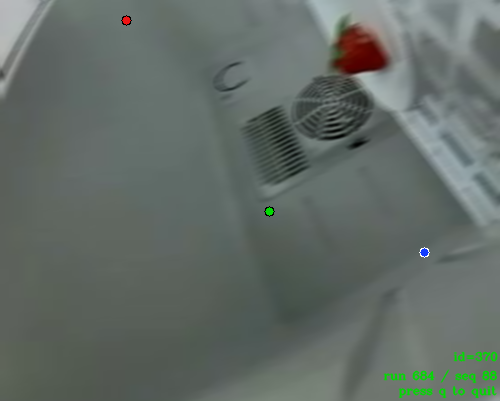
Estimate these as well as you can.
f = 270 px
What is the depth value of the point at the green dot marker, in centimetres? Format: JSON {"answer_cm": 26.4}
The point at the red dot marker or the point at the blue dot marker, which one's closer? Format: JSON {"answer": "point at the blue dot marker"}
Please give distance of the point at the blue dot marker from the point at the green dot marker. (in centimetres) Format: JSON {"answer_cm": 14.1}
